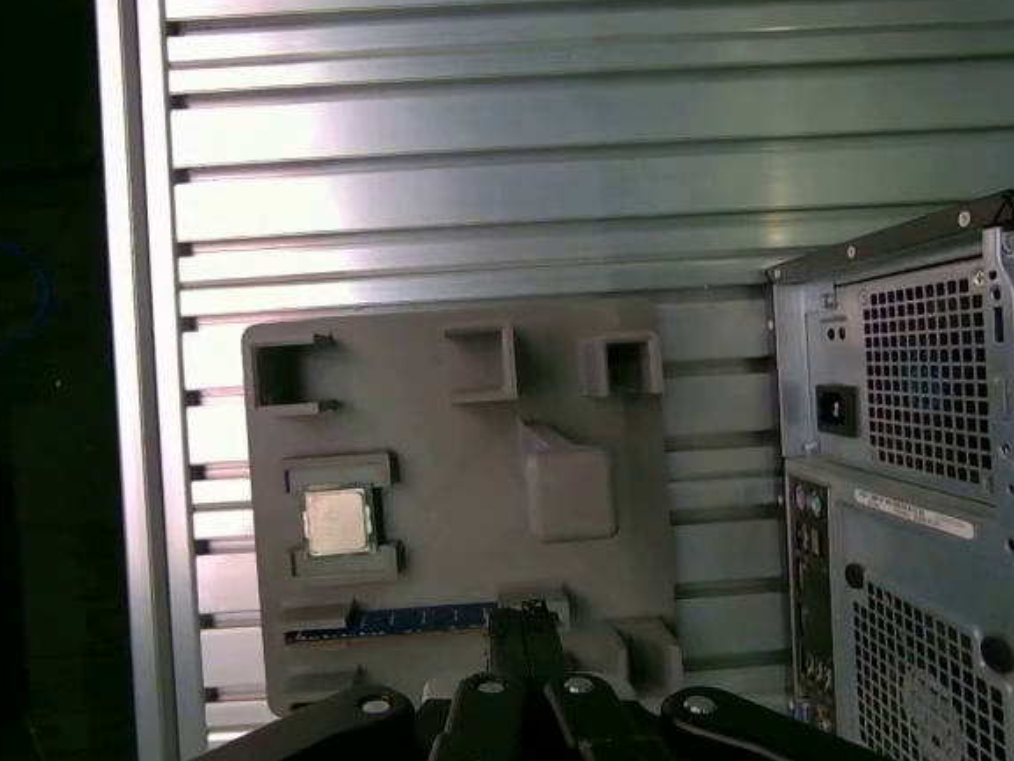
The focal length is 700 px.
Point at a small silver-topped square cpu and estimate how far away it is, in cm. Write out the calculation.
Location: (336, 512)
Edges: (304, 521), (371, 521)
Apparent size = 371 - 304 = 67 px
Actual size ≈ 3.4 cm
Distance from the camera = focal length × actual size / apparent size = 700 × 3.4 / 67 = 35.5 cm
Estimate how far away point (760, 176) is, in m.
0.377
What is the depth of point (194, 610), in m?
0.372
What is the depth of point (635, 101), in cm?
37.7
